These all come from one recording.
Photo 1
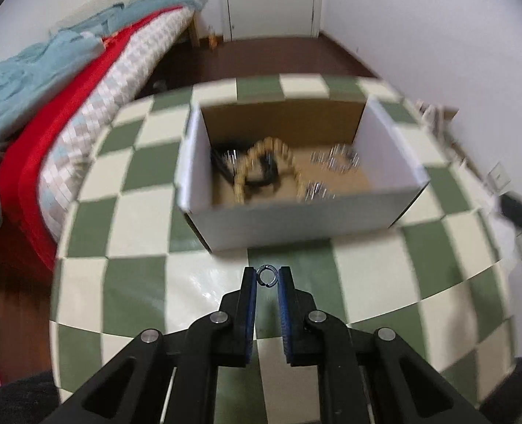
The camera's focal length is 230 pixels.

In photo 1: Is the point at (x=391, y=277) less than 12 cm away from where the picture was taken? no
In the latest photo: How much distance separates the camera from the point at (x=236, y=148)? around 23.8 cm
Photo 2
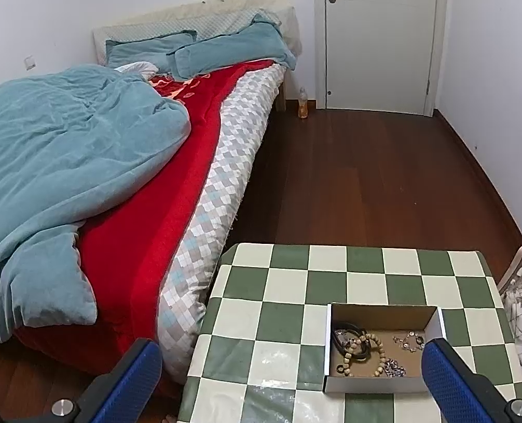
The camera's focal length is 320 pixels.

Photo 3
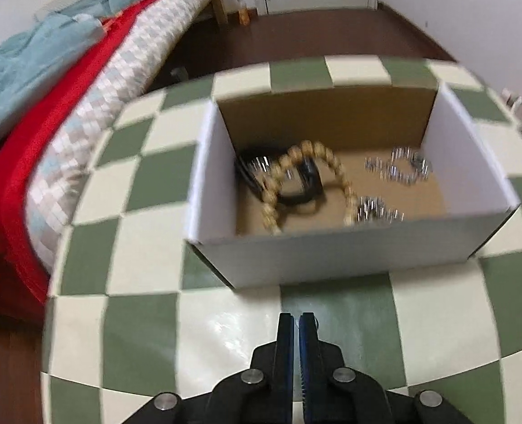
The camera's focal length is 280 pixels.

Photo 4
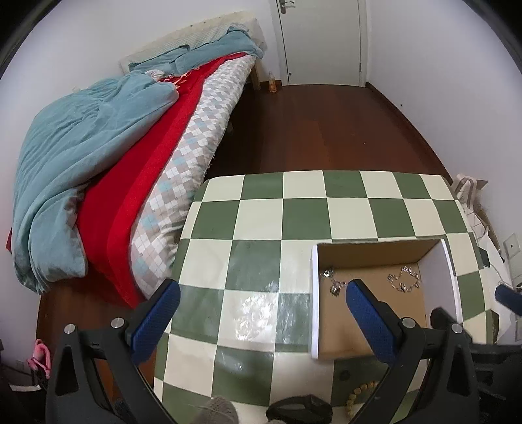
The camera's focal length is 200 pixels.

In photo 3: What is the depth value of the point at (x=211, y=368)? around 15.7 cm
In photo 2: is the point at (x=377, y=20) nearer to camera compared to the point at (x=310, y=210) no
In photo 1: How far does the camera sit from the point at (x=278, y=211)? around 14.3 cm
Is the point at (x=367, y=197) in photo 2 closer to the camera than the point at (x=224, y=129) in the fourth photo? no
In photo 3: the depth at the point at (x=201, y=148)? around 16.2 cm
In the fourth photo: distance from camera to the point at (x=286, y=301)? around 24.0 cm
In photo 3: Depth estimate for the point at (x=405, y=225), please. around 11.7 cm
